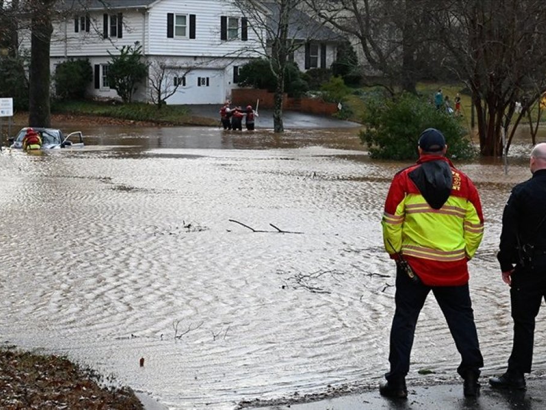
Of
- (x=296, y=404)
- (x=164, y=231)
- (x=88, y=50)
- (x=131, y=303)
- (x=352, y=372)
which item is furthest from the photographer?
(x=88, y=50)

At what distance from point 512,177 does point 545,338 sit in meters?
18.1

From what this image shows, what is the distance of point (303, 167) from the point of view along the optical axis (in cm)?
3038

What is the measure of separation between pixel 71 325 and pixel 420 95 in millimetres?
49208

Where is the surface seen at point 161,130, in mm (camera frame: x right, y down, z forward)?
(-5592, -3750, 54994)

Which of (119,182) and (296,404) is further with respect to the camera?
(119,182)

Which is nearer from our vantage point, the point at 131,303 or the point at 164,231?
the point at 131,303

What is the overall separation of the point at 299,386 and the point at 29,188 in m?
16.9

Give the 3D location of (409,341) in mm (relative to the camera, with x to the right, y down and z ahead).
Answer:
(903, 901, 7226)

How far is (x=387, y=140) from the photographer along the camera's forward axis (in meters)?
33.1

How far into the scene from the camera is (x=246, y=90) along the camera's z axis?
68.4m

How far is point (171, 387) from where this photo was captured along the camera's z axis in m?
7.88

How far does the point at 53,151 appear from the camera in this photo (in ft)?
121

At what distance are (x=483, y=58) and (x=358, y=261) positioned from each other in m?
21.1

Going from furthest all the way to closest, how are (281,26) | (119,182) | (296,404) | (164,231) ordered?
(281,26), (119,182), (164,231), (296,404)

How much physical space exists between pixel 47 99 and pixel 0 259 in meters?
32.4

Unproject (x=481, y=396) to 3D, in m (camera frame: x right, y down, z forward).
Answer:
(1.38, 1.27, 7.21)

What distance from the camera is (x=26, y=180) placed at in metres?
25.8

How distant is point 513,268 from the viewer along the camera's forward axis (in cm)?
753

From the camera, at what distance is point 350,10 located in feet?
184

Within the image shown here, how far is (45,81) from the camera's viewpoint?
45.5 m

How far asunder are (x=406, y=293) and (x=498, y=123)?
28817 mm

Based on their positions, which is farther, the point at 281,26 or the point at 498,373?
the point at 281,26
